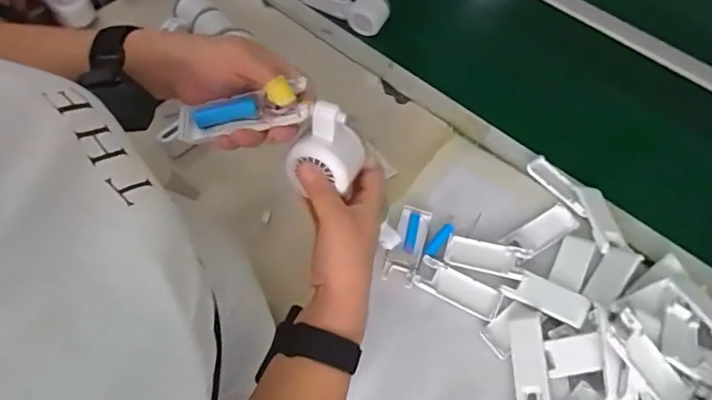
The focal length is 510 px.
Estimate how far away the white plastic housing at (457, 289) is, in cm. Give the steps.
Edge pixels: (419, 269), (499, 310)
Actual size ≈ 11.2 cm
Apparent size = √((499 − 419)² + (310 − 269)²) = 90 px
Depth = focal length × actual size / apparent size = 510 × 11.2 / 90 = 63.5 cm
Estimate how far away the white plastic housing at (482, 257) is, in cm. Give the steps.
Edge pixels: (444, 252), (522, 270)
Actual size ≈ 10.3 cm
Apparent size = √((522 − 444)² + (270 − 252)²) = 80 px
Depth = focal length × actual size / apparent size = 510 × 10.3 / 80 = 65.7 cm
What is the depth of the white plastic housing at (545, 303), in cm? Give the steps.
Edge pixels: (502, 286), (583, 323)
Actual size ≈ 10.8 cm
Apparent size = √((583 − 502)² + (323 − 286)²) = 89 px
Depth = focal length × actual size / apparent size = 510 × 10.8 / 89 = 61.9 cm
